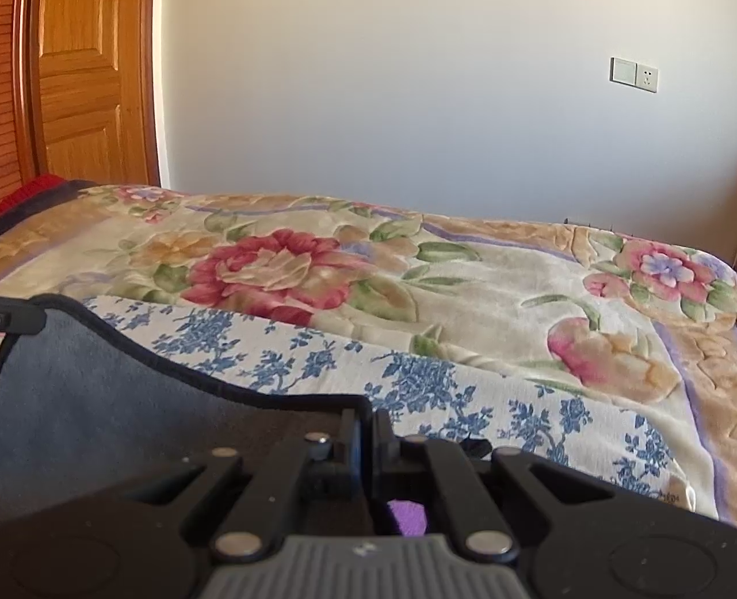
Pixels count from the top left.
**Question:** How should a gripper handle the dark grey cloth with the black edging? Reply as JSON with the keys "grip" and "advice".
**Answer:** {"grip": "pinch the edge", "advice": "Lift it slowly so it doesn't snag or drag the other fabrics along."}

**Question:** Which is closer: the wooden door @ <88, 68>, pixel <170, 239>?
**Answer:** pixel <170, 239>

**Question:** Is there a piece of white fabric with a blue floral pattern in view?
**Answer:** Yes, a white cloth with blue flowers lies on top of the blanket.

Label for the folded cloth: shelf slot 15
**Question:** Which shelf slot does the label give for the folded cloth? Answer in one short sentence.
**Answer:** The label says the folded cloth goes in shelf slot 15.

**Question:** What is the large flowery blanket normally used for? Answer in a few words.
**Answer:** Keeping warm in bed.

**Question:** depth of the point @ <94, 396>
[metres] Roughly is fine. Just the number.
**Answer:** 0.2

